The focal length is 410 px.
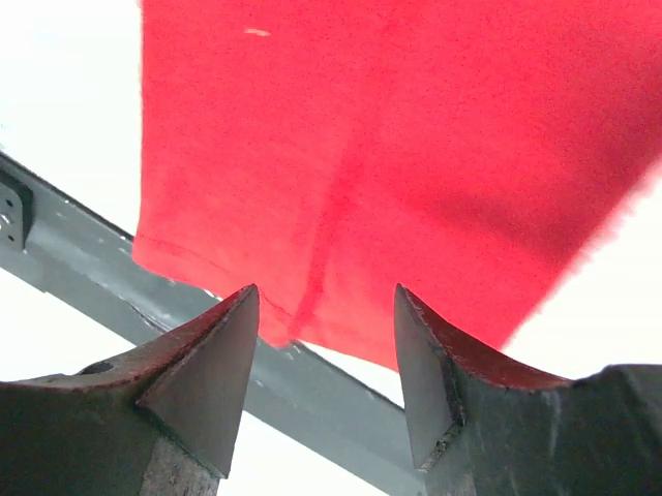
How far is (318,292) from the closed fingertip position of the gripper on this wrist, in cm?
11.7

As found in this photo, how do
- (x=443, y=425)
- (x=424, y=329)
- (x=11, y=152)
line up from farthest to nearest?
(x=11, y=152) > (x=424, y=329) > (x=443, y=425)

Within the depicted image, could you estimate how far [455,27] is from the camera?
156 mm

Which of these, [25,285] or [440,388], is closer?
[440,388]

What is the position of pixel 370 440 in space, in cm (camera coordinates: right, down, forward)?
(2.6, 16.4, 34.0)

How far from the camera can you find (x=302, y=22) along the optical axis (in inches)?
6.86

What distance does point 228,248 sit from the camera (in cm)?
26.9

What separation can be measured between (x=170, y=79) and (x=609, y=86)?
202 millimetres

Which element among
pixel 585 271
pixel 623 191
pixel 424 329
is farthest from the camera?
pixel 585 271

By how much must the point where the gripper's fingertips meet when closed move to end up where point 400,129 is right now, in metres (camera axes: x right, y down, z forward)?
(0.034, -0.072, 0.039)

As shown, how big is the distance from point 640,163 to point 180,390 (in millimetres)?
187

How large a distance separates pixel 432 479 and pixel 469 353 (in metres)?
0.03

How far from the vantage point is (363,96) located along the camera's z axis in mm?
185

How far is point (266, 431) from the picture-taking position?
1.260 ft

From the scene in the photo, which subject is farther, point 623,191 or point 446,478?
point 623,191

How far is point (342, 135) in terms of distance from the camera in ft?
0.66

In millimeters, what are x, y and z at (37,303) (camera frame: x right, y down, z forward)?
(-287, 55, 383)

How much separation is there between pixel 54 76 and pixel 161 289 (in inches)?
6.14

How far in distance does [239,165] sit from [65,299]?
24.7 cm

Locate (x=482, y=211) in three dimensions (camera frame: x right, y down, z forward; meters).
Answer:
(0.070, -0.017, 0.198)

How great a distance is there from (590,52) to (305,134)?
4.90 inches

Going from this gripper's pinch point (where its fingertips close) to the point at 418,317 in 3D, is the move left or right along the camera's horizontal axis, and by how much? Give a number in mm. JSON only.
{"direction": "right", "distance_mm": 27}

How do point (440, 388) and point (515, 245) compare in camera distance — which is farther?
point (515, 245)

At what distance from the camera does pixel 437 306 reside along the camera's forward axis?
24.1 cm

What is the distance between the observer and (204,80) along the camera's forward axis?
20.6 centimetres

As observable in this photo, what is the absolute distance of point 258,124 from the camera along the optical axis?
210 millimetres

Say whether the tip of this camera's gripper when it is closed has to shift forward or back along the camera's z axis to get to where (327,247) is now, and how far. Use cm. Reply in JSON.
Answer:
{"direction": "forward", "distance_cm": 9.1}
